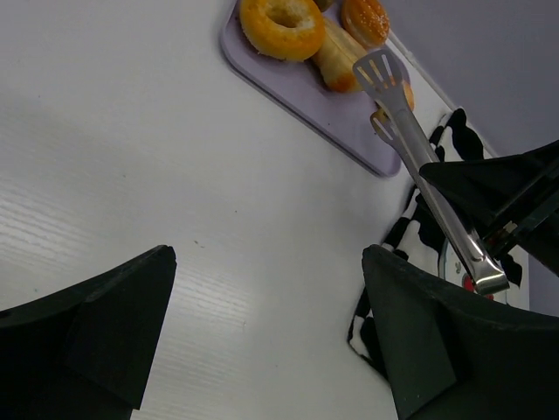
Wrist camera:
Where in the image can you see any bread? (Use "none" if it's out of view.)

<336, 57>

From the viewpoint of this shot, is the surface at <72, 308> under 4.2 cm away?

Nope.

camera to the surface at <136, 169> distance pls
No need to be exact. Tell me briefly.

The surface at <136, 169> is at a depth of 28 cm.

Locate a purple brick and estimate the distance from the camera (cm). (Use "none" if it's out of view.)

none

